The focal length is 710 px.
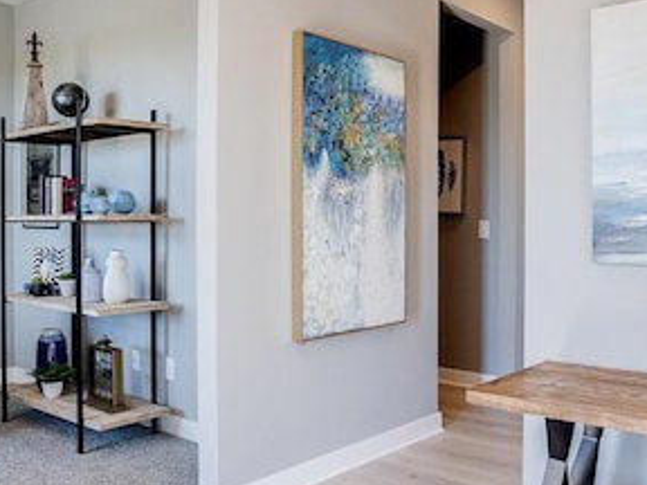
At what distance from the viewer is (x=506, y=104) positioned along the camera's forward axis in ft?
14.7

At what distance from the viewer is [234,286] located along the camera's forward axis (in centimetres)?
275

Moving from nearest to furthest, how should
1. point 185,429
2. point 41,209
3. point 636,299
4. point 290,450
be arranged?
point 636,299, point 290,450, point 185,429, point 41,209

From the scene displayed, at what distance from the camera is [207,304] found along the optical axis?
8.97 ft

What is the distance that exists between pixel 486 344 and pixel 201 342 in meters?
2.47

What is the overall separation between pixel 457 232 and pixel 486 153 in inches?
23.0

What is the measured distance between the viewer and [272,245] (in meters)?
2.90

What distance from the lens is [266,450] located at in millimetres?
2879

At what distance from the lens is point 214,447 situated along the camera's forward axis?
2.72m

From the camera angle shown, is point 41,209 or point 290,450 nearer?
point 290,450

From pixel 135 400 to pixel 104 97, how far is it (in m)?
1.73

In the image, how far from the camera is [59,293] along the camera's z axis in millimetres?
4227

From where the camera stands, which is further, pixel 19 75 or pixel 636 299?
pixel 19 75

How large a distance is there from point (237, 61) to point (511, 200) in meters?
2.43

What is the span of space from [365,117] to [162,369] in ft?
5.76

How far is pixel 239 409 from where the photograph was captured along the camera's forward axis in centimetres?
278

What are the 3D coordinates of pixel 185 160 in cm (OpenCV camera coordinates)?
(-69, -43, 377)

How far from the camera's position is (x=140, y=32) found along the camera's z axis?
4.04 metres

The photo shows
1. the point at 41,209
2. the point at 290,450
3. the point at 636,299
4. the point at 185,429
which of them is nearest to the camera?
the point at 636,299

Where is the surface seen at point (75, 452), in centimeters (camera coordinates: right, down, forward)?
(-114, 98, 358)

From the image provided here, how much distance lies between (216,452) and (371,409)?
877mm

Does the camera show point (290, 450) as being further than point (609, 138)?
Yes

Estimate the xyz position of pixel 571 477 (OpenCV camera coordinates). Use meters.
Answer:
(0.64, 0.60, 1.76)
